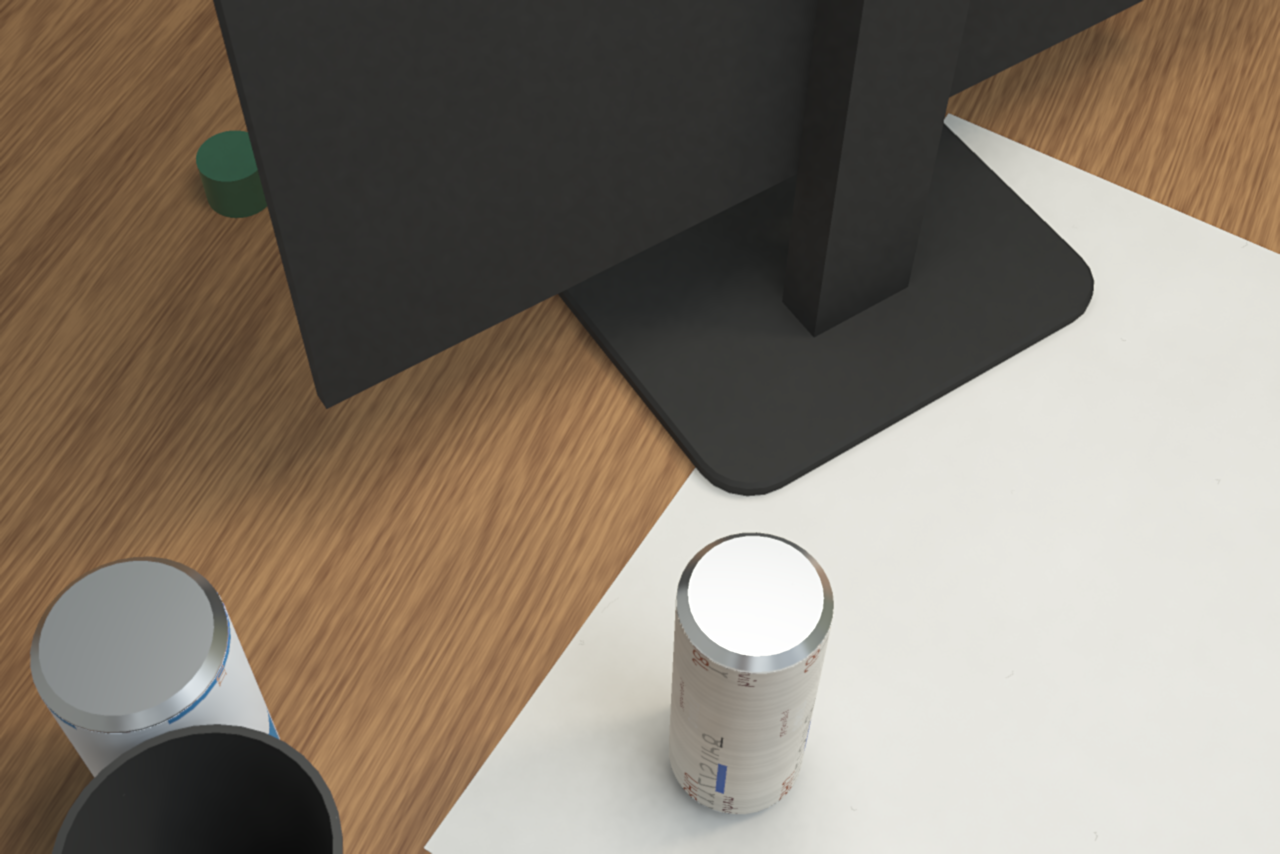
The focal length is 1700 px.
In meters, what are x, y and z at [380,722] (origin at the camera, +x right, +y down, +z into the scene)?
(-0.105, 0.119, 0.686)

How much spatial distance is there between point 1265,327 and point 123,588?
20.83 inches

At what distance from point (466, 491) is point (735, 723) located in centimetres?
20.6

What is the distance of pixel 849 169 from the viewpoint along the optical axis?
69.4 centimetres

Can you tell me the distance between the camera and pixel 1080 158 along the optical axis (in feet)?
2.824

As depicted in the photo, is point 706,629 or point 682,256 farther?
point 682,256

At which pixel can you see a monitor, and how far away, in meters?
(633, 145), 0.645 meters

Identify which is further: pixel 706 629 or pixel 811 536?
pixel 811 536

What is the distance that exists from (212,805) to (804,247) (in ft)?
1.124

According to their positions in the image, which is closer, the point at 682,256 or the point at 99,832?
the point at 99,832

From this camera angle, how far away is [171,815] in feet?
1.930

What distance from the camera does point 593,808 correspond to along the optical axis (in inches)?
26.21

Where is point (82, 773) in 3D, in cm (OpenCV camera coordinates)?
(-22.1, 13.7, 67.3)

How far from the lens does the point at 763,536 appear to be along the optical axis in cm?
58.1

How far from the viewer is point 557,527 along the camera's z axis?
0.738m

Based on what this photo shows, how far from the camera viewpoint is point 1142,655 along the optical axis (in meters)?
0.704

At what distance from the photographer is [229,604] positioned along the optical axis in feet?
2.349

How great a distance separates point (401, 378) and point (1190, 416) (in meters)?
0.360
